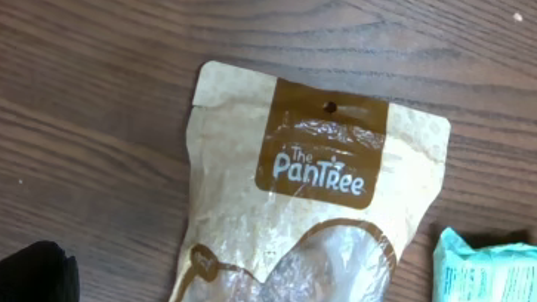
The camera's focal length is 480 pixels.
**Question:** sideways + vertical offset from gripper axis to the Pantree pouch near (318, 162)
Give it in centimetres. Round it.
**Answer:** right by 1 cm and down by 8 cm

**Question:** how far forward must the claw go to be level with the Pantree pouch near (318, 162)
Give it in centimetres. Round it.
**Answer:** 16 cm

